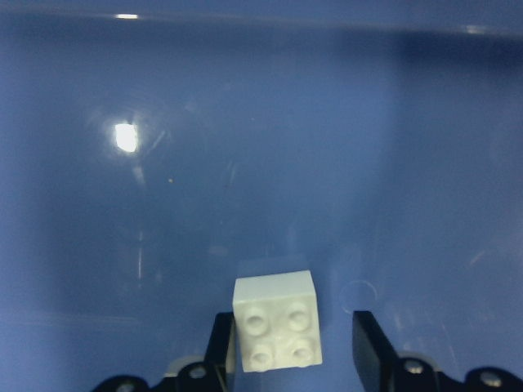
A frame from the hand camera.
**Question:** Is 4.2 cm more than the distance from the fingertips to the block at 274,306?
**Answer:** yes

